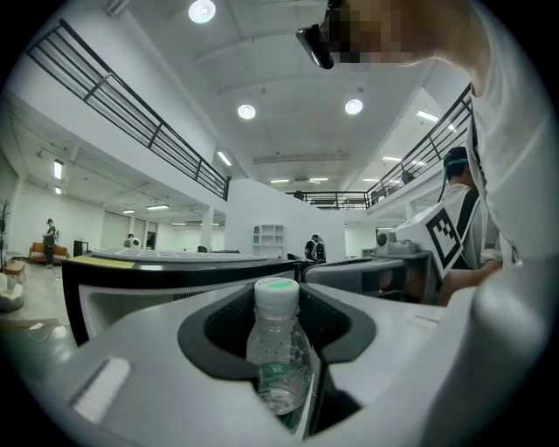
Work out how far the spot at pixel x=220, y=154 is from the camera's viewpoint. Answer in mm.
It's 5415 millimetres away.

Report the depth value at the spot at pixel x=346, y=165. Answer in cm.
That's 674.7 centimetres.

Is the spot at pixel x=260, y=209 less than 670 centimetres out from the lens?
yes

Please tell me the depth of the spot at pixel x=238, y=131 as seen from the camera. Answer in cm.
Maybe 503.4 centimetres.

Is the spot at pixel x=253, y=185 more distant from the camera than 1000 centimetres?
no

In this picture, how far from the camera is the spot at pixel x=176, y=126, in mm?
Roughly 2422 millimetres.

